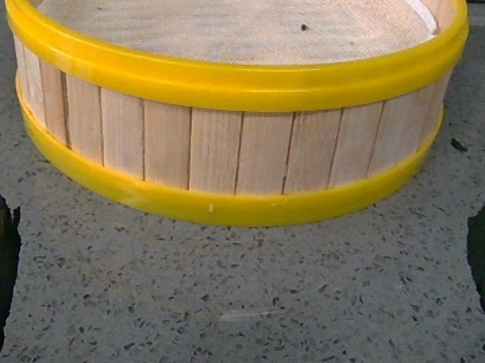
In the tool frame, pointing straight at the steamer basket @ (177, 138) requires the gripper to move down.
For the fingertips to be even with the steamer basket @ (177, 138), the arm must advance 9cm.
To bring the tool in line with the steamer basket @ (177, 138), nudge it left.
